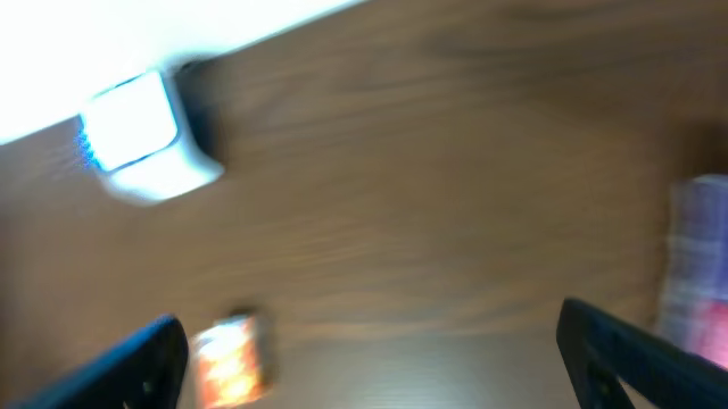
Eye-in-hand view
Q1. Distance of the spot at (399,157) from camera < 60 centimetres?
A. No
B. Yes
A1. B

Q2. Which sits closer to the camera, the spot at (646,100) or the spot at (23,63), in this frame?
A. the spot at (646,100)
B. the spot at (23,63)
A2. A

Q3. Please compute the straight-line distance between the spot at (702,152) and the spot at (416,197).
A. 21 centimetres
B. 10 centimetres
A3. A

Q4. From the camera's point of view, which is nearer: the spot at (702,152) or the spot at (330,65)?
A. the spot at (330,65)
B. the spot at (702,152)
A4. B

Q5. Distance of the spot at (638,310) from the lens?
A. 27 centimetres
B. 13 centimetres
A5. A

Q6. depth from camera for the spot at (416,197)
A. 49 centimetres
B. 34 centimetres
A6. B

